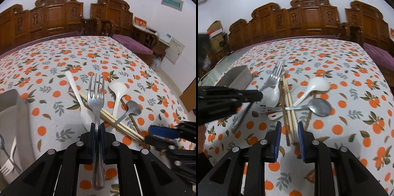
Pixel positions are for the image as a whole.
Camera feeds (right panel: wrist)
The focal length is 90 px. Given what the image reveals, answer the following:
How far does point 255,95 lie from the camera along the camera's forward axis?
147 millimetres

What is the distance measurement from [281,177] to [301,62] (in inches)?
13.58

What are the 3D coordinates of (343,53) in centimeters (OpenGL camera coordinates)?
(22.2, 20.4, -35.1)

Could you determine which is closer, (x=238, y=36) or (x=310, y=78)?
(x=310, y=78)

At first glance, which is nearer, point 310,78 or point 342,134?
point 342,134

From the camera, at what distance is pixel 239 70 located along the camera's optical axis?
1.035 ft

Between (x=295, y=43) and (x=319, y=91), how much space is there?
17.10 inches

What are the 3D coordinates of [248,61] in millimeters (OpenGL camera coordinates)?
(-273, 219, -460)

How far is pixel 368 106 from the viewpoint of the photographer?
0.171 metres

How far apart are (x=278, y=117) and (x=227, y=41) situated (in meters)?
2.293

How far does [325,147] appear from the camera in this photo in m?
0.070

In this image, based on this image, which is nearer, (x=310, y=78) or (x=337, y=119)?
(x=337, y=119)

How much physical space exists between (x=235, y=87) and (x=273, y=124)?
0.561 feet

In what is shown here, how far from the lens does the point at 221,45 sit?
117.1 cm

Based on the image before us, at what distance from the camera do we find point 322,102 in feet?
0.623

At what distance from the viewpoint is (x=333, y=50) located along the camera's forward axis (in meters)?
0.375

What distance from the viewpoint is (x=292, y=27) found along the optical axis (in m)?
1.014

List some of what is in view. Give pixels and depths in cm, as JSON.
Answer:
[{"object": "chopsticks", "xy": [289, 116], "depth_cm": 18.8}]
